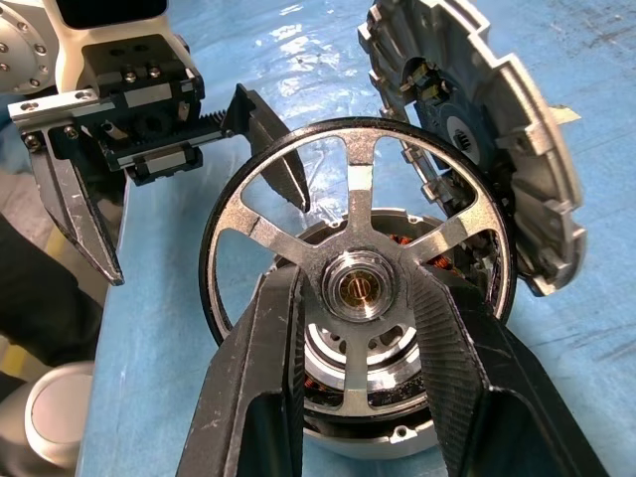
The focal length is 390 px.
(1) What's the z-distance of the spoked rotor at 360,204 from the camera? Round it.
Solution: That's 4 inches.
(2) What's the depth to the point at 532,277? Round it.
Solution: About 4 inches from the camera.
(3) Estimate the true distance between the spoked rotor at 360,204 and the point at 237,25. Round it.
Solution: Straight line: 17 inches.
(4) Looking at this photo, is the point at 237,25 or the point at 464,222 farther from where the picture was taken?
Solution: I'd go with the point at 237,25.
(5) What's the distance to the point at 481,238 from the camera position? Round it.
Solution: About 4 inches from the camera.
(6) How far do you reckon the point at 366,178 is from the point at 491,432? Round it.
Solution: The distance is about 2 inches.
